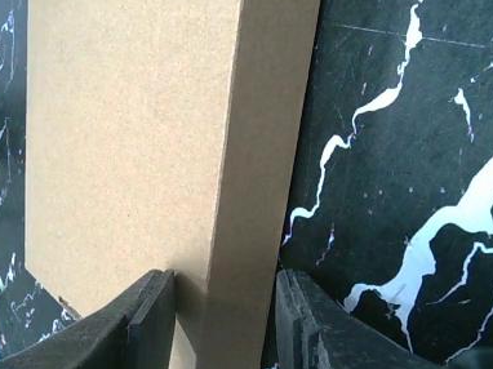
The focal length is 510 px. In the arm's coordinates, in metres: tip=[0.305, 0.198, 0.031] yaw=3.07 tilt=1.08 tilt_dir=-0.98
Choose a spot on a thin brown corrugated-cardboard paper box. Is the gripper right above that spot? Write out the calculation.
Thin brown corrugated-cardboard paper box: at (172, 22)
Going straight down, the gripper lands at: (225, 278)
Error right in the image ≈ -0.005 m
Error up in the image ≈ 0.072 m
Image right, in the arm's axes = (cos(yaw), sin(yaw)) = (cos(3.07), sin(3.07)) = (-0.997, 0.072)
Image up, in the arm's axes = (-sin(yaw), cos(yaw)) = (-0.072, -0.997)
Move = error right * image right + error up * image up = -0.005 * (-0.997, 0.072) + 0.072 * (-0.072, -0.997) = (0.000, -0.072) m
Goal = tip + move = (0.305, 0.198) + (0.000, -0.072) = (0.305, 0.126) m
Distance to move = sqrt(0.000^2 + (-0.072)^2) = 0.072 m
Lined up (within 0.02 m)? 0.072 >= 0.02, so no
